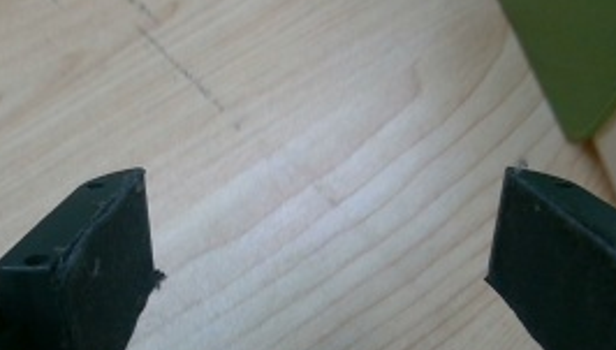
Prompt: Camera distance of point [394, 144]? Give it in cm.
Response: I'd estimate 18.6 cm.

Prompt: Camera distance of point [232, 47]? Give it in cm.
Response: I'd estimate 21.8 cm.

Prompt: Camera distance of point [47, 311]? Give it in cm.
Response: I'd estimate 6.8 cm.

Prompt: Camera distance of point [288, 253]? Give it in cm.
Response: I'd estimate 16.1 cm.

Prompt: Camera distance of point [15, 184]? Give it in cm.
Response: I'd estimate 18.0 cm.

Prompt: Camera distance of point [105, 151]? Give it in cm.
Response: I'd estimate 18.8 cm.

